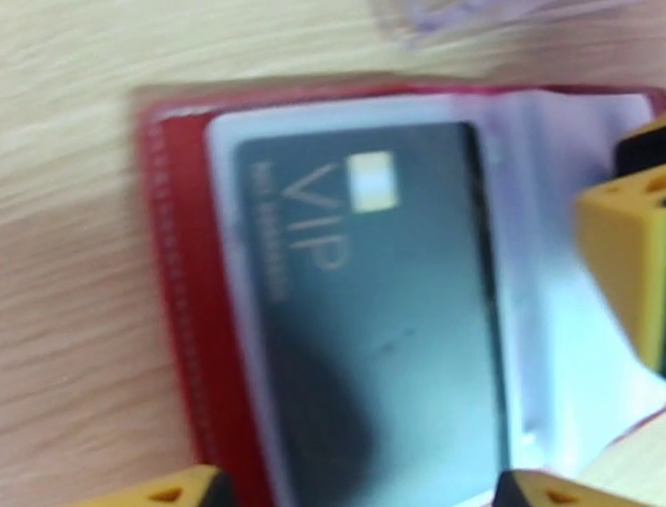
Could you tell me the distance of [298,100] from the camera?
11.3 cm

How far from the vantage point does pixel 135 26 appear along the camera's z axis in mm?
101

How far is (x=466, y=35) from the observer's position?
0.420 feet

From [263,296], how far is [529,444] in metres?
0.077

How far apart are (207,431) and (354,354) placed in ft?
0.110

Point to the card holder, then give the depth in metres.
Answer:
(170, 270), 0.103 metres

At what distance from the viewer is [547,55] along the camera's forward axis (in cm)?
13.8

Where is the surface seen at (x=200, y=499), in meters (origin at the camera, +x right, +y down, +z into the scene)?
(-0.021, 0.038, 0.079)

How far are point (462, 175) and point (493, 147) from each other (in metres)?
0.011

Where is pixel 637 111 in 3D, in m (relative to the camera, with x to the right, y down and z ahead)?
(0.091, -0.041, 0.145)

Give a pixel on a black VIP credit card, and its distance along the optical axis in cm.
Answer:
(378, 323), 11.3 cm

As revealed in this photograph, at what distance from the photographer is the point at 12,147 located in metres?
0.094

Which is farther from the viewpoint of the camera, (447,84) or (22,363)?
(447,84)

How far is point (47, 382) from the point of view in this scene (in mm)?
97

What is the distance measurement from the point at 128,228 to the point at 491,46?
97 mm

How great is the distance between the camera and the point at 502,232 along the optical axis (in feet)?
0.402

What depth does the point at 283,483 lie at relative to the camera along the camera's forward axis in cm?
10.8

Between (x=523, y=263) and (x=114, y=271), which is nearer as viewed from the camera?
(x=114, y=271)
